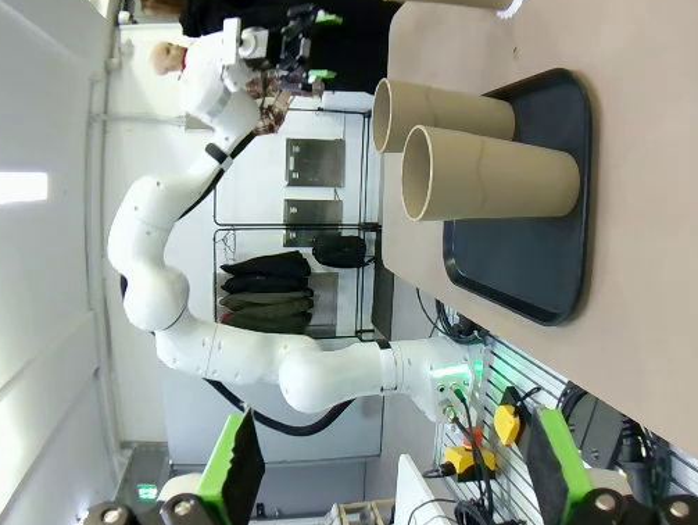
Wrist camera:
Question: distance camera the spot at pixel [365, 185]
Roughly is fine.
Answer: 433 cm, roughly.

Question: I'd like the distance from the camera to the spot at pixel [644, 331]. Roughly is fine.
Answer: Its depth is about 36 cm.

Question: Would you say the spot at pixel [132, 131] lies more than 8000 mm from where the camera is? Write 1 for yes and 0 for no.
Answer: 0

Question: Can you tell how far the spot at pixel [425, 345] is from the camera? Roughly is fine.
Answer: About 100 cm from the camera.

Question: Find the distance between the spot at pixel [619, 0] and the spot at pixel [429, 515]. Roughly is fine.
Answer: Roughly 106 cm.

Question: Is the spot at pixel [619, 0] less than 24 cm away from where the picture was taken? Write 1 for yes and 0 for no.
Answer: 0

